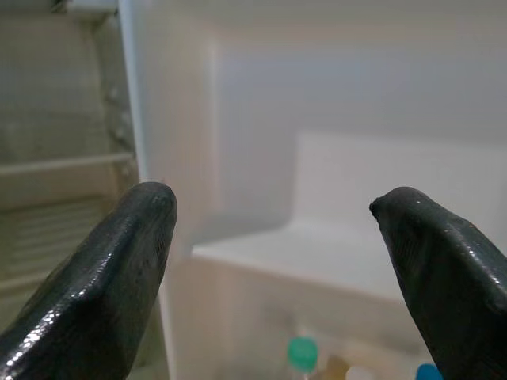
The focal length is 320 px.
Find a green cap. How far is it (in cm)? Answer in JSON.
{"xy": [303, 350], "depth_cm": 30.1}
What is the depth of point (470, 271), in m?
0.06
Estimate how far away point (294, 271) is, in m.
0.23
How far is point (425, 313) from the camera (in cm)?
7.6
